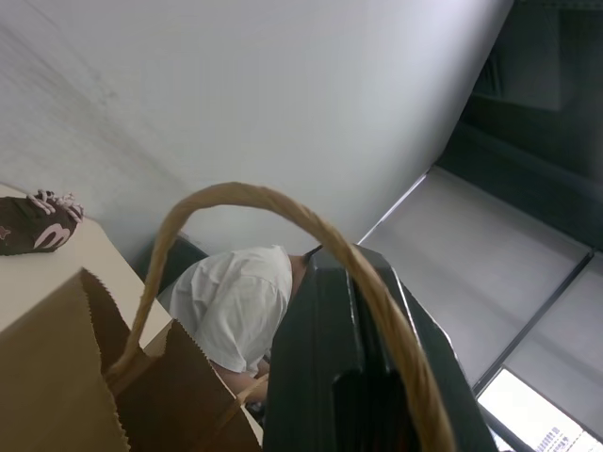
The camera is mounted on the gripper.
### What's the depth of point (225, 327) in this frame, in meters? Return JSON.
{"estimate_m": 0.928}

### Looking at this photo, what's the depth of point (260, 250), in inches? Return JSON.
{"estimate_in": 42.5}

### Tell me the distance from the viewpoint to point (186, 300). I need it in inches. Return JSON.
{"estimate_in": 39.3}

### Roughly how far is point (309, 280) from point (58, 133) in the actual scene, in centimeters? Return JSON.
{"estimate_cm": 71.7}

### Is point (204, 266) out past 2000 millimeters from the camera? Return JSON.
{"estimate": false}

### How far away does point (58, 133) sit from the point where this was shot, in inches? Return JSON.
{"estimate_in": 24.8}

